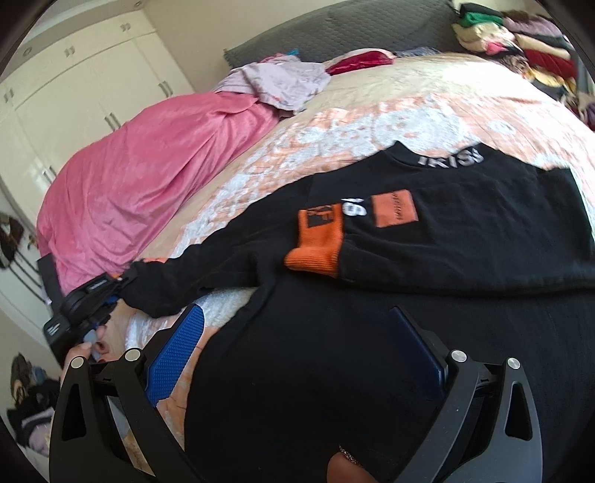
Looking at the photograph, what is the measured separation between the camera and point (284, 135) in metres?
0.55

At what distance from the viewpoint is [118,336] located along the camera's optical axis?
301 mm

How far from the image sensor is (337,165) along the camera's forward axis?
0.33 metres

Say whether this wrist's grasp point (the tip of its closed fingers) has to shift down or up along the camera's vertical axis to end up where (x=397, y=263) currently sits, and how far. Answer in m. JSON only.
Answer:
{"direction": "up", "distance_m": 0.021}

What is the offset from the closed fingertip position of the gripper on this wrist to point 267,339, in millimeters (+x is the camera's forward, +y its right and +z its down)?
(43, -24, 40)

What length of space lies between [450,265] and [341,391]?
0.404 feet

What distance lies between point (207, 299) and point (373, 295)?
189 mm

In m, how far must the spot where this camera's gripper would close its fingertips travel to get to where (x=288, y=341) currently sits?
0.05

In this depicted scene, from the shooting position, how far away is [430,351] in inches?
2.67

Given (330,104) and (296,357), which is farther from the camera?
(330,104)

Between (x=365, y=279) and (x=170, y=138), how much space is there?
57.7cm

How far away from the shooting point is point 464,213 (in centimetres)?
17.5

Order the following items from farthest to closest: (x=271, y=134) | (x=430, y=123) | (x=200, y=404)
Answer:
(x=271, y=134) > (x=430, y=123) > (x=200, y=404)

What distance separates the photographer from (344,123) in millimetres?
461

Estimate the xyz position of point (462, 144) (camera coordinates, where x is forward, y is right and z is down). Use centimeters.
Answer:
(25.7, 25.6, -15.3)

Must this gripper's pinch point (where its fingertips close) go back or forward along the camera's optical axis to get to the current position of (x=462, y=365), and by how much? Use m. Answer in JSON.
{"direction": "back", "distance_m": 0.074}

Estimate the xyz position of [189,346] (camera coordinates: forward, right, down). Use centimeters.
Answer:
(9.2, -5.0, 4.8)

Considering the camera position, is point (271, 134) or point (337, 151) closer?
point (337, 151)

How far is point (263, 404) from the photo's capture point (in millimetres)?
138

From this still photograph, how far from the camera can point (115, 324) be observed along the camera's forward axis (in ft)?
1.08

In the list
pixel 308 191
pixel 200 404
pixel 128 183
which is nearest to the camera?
pixel 200 404

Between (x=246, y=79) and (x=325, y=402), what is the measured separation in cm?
95.7

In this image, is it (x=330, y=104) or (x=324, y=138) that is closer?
(x=324, y=138)

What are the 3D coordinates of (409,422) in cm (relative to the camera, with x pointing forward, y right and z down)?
(9.5, 7.0, 11.0)

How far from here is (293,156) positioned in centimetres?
44.1

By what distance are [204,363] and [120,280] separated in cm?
17.9

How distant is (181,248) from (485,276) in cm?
43.4
